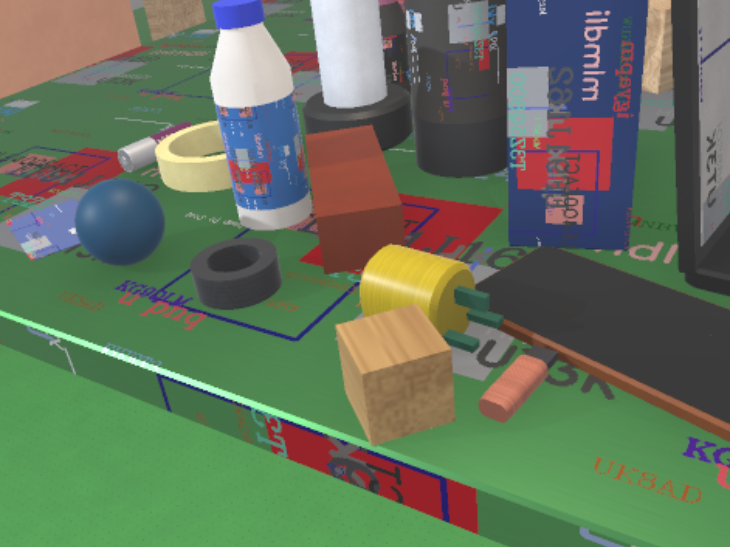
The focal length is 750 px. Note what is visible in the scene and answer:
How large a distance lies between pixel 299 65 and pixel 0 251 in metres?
0.447

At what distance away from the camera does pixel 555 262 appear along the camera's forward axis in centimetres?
41.0

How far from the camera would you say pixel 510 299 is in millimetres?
384

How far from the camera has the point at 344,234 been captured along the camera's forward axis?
0.431 meters

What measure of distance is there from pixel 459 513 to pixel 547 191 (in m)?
0.196

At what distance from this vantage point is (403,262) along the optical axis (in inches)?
14.15

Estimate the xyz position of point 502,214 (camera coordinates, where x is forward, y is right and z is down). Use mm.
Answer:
(484, 88, -38)

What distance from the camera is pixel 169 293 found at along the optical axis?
443 mm

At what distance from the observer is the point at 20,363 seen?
1697mm

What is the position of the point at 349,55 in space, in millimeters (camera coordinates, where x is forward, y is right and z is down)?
(575, -12, -166)

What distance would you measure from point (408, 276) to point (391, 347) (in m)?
0.054

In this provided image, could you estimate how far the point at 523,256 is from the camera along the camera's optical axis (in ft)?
1.378

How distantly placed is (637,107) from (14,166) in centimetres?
53.9

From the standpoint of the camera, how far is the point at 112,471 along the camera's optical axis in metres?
1.357

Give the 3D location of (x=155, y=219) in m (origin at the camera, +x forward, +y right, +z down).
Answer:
(0.461, -0.130, -0.034)

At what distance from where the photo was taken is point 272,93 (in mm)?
460
